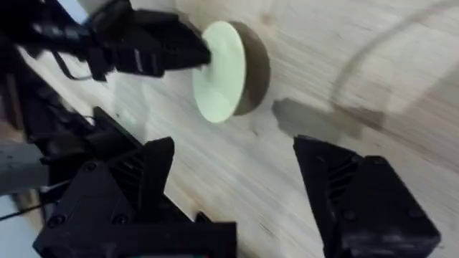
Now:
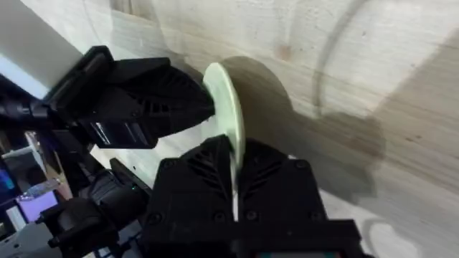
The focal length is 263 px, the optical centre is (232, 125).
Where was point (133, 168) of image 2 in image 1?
[117, 115]
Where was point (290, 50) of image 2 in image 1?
[269, 17]
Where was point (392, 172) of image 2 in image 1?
[322, 106]
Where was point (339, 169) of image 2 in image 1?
[290, 106]
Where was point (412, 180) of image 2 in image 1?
[332, 111]
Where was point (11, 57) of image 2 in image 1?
out of view
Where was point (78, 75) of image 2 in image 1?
[109, 12]
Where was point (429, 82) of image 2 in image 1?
[348, 45]
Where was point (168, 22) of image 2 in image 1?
out of view
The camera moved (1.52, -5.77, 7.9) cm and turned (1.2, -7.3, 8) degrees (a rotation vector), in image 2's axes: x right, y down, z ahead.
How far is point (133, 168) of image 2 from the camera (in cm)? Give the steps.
In image 1: (117, 115)
Lens distortion: small
Without the rotation = (117, 115) rotated by (-1.2, 7.3, -8) degrees = (155, 134)
Parallax in y = 134 - 168 = -34 px
Pixels from centre = 134 - 125 = 9 px
Depth = (focal length * move down - pixels from centre * move ahead) / parallax = (263 * (-5.77) - 9 * 7.9) / (-34) = (-1517.51 - 71.1) / (-34) = -1588.61 / (-34) = 46.7 cm
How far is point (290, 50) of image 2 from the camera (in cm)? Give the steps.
In image 1: (269, 17)
Lens distortion: small
Without the rotation = (269, 17) rotated by (-1.2, 7.3, -8) degrees = (288, 15)
Parallax in y = 15 - 50 = -35 px
Pixels from centre = 15 - 125 = -110 px
Depth = (focal length * move down - pixels from centre * move ahead) / parallax = (263 * (-5.77) - (-110) * 7.9) / (-35) = (-1517.51 - (-869)) / (-35) = -648.51 / (-35) = 18.5 cm
